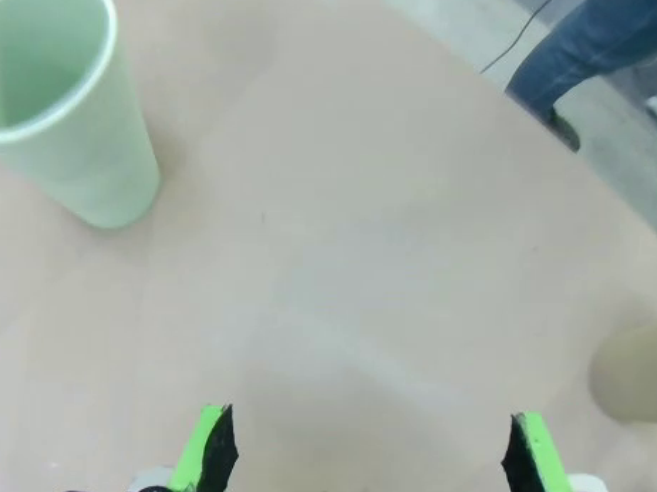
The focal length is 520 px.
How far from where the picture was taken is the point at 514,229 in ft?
1.172

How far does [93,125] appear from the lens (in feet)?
0.641

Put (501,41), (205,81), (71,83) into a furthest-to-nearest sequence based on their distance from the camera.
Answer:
(501,41)
(205,81)
(71,83)

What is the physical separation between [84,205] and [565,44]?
3.210 ft

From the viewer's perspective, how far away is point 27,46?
0.693 ft

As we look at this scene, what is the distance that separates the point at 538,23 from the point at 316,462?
1.682 metres

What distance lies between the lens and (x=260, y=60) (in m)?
0.368

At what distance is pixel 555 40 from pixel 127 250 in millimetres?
985

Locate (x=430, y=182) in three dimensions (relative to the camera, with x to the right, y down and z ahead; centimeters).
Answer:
(7.3, -4.6, 35.9)

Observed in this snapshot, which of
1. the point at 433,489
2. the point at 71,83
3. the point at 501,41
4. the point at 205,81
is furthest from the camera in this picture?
the point at 501,41

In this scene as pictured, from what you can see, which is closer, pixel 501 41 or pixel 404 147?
pixel 404 147

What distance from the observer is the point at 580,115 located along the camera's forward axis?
4.749 ft

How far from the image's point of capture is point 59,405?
0.964 ft

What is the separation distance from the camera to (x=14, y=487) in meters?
0.276

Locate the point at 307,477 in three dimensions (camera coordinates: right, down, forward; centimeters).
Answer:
(-1.4, 14.7, 30.2)

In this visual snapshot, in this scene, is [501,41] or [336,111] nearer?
[336,111]

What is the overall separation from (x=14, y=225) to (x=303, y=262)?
21.1 cm

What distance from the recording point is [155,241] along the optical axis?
0.327 m

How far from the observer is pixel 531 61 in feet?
3.528

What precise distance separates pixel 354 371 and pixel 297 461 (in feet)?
0.226

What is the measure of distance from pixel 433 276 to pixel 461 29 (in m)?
1.382

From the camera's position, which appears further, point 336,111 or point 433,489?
point 336,111

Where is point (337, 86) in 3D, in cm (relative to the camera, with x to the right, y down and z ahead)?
(0.7, -12.0, 36.9)
